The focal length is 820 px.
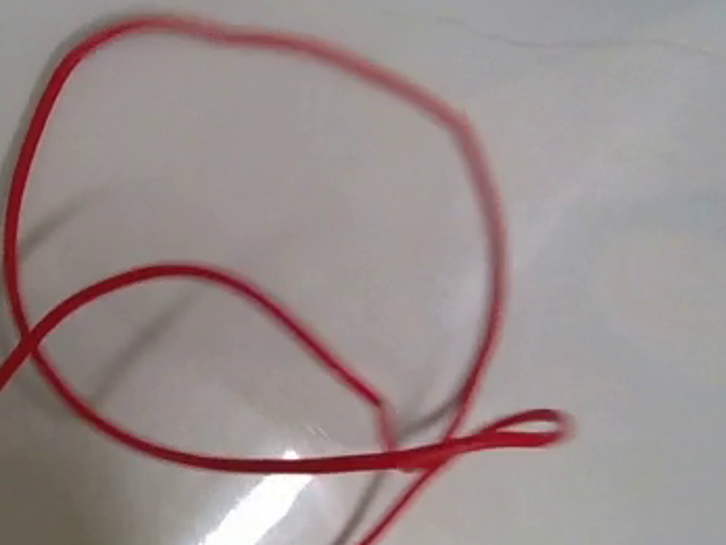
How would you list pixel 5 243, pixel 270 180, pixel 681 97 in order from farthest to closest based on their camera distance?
pixel 681 97, pixel 270 180, pixel 5 243

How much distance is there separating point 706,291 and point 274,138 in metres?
0.10

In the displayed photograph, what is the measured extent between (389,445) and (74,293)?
56 mm

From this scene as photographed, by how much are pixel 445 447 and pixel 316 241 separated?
42 millimetres

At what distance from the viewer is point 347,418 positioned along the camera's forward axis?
0.426 feet

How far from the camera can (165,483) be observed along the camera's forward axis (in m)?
0.11

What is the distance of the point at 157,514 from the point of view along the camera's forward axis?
112 mm

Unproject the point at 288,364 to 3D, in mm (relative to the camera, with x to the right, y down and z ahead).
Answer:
(-12, 14, 125)

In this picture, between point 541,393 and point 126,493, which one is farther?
point 541,393

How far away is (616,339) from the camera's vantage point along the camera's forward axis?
163 millimetres

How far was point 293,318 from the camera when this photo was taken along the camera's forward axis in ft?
0.41

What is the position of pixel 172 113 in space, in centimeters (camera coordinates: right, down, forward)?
(-2.8, -2.3, 11.6)

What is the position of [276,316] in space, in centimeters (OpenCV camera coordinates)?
(-1.3, 0.7, 12.4)

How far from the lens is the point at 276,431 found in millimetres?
123

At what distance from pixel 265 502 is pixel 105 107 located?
6.2 cm

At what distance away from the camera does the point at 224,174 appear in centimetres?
12.0

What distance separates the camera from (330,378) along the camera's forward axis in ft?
0.42

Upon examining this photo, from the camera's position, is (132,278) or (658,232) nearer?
(132,278)

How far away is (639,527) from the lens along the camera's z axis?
0.16 metres

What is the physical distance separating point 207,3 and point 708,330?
0.397 ft

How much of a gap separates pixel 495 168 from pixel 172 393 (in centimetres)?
7.0

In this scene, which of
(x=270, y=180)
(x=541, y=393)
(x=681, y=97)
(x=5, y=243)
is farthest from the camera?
(x=681, y=97)

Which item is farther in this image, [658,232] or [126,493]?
[658,232]
